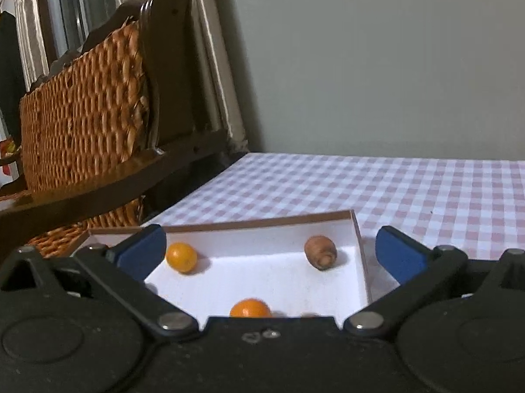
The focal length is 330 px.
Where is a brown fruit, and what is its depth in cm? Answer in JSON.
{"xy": [320, 250], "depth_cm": 28.5}
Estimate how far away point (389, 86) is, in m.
0.519
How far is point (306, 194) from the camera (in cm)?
46.3
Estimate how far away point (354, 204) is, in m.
0.406
